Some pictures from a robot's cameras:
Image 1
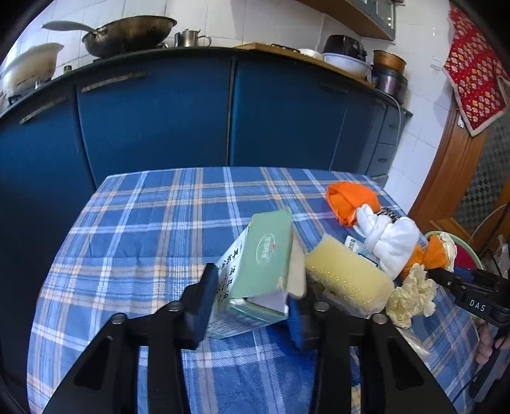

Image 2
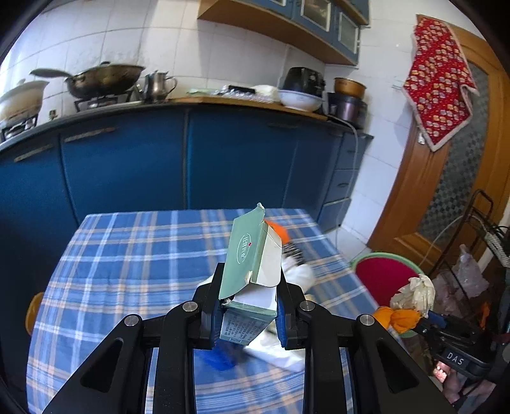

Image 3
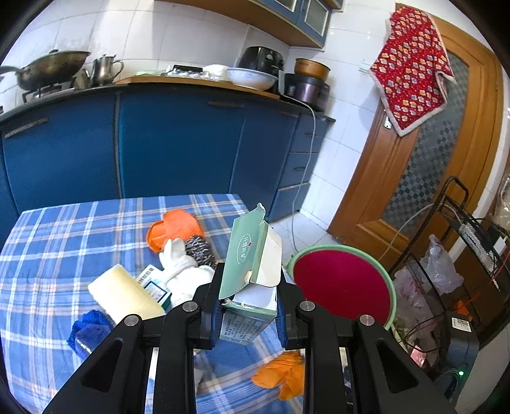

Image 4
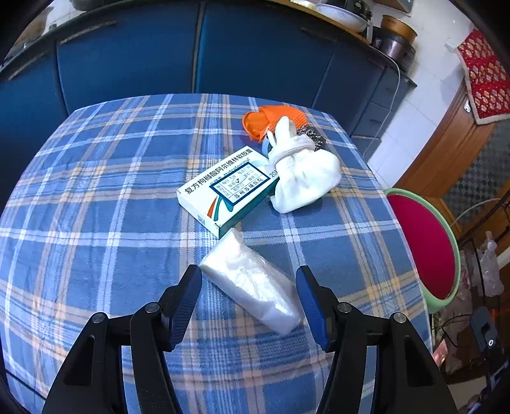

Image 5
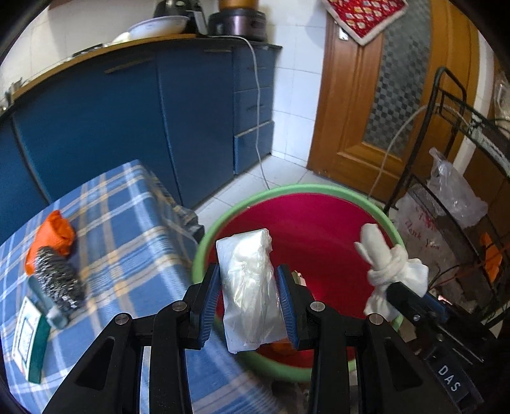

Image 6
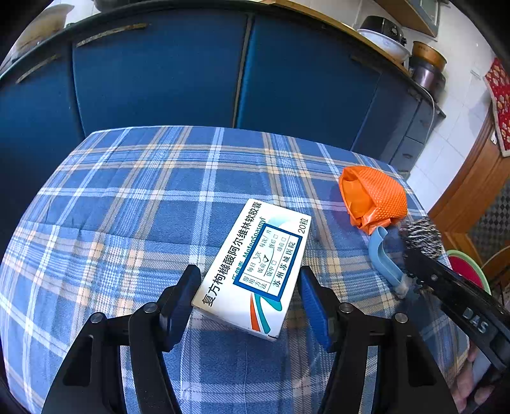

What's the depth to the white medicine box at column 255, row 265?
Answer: 11.3 cm
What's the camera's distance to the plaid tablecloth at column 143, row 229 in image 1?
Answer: 21.5 cm
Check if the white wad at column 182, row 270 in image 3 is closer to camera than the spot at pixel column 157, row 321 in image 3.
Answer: no
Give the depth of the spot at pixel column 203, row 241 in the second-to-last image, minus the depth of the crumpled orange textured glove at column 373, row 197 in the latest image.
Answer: 5.0 cm
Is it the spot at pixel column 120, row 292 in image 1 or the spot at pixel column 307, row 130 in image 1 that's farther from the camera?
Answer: the spot at pixel column 307, row 130 in image 1
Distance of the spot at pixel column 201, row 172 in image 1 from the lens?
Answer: 32.9 cm
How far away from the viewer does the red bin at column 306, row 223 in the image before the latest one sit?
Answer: 30.2 cm
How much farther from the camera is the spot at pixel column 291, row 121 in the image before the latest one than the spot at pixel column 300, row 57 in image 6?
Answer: 78.2 cm
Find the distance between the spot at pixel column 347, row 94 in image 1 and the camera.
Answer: 56.9 cm
